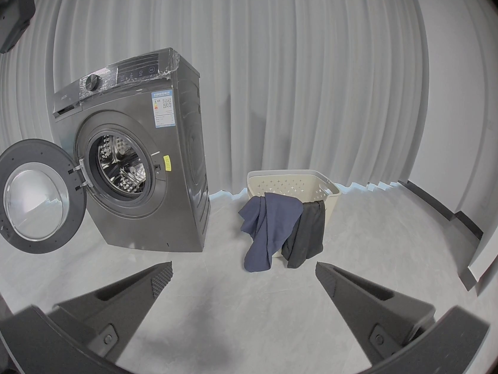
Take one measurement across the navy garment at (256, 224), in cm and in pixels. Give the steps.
Actual span ≈ 19.7 cm
Opposite edges: (240, 215), (284, 241)
Span in pixels = √((284 − 240)² + (241 − 215)²) = 51 px
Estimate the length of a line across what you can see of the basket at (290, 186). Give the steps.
Actual span ≈ 40.2 cm
Opposite edges: (250, 171), (335, 204)
Span in pixels = √((335 − 250)² + (204 − 171)²) = 91 px
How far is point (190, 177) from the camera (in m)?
0.564
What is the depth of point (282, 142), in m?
1.038
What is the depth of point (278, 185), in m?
0.780
